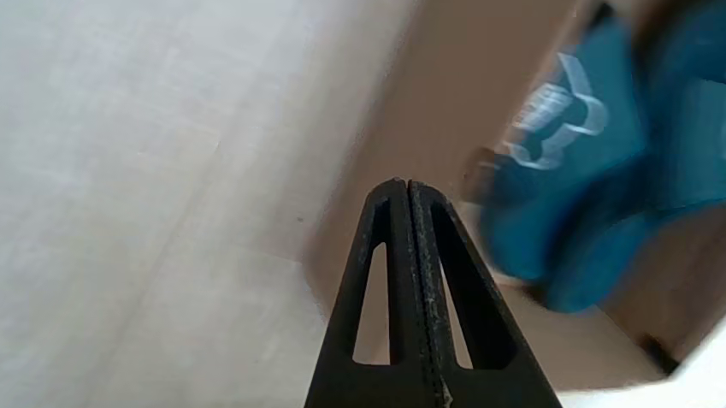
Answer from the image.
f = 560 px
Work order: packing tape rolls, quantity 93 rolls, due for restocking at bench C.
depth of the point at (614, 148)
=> About 36.0cm
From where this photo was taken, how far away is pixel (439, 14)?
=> About 29.1cm
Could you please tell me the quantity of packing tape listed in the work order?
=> 93 rolls
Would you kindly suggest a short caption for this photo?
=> Gripper beside an open box
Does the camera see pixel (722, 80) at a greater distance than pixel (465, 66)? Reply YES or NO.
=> YES
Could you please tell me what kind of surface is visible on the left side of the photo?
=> A pale, light-coloured surface
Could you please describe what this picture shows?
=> A black gripper with its two fingers together is in front of a blurry brown open box holding teal-blue items with pale markings, next to a pale surface.
